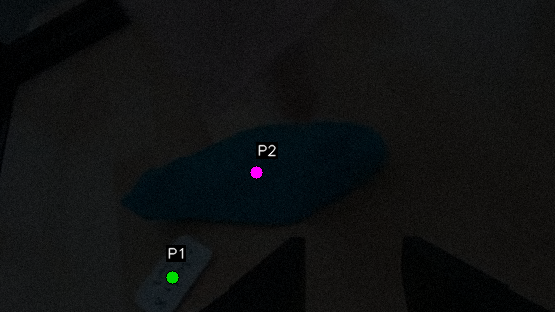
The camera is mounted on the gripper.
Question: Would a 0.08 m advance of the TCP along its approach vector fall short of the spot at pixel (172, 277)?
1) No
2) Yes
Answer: 2

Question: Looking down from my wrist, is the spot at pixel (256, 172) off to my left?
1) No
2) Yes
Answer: 2

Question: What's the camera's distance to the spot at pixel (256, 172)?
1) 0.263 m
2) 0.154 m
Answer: 1

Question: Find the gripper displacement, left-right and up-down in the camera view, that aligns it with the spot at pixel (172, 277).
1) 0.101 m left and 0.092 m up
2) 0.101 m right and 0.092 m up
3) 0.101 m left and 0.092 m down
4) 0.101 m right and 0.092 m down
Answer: 3

